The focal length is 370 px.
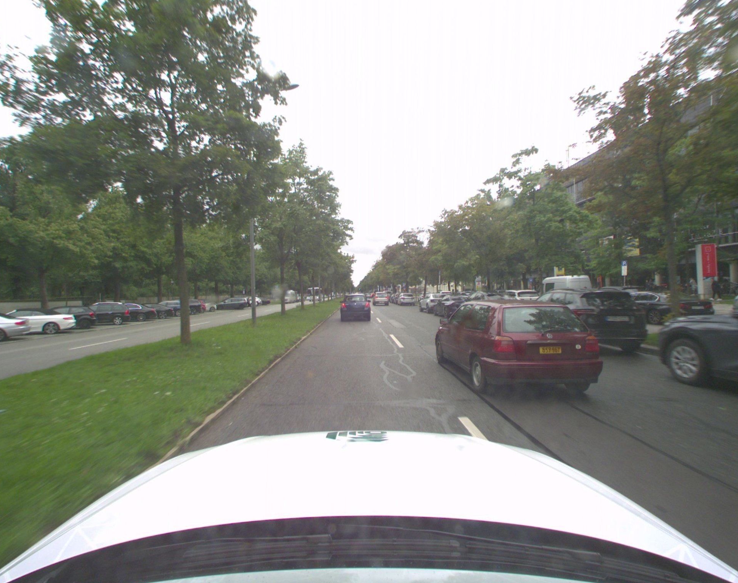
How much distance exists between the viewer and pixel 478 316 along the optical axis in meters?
5.99

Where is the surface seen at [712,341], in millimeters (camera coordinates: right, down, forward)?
(5121, 732, 5829)

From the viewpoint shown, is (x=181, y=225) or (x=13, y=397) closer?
(x=13, y=397)

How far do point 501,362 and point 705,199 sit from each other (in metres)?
10.2

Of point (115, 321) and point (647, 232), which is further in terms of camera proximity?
point (647, 232)

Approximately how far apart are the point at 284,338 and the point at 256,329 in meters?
3.77

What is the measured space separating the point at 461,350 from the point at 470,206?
1778 centimetres

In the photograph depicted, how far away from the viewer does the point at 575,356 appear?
467cm

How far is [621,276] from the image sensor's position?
34149 mm

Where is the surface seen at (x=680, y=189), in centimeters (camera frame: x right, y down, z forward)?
(807, -262, 1009)

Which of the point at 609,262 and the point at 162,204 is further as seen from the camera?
the point at 609,262

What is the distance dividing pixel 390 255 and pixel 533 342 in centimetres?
5303

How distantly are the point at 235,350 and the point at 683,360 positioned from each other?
8796mm

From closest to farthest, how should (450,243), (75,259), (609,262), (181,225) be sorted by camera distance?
(181,225), (450,243), (75,259), (609,262)

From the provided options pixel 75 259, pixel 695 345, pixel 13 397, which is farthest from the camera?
pixel 75 259

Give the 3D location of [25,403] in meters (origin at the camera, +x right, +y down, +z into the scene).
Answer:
(-4.46, 1.43, 4.59)

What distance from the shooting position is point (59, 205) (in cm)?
2459

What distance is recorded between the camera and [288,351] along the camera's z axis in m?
9.49

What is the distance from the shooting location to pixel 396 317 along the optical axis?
22.7 meters

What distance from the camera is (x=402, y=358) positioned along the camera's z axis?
862cm

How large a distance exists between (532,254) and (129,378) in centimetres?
1591

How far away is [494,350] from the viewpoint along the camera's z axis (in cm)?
507

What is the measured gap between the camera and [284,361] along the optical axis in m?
8.38
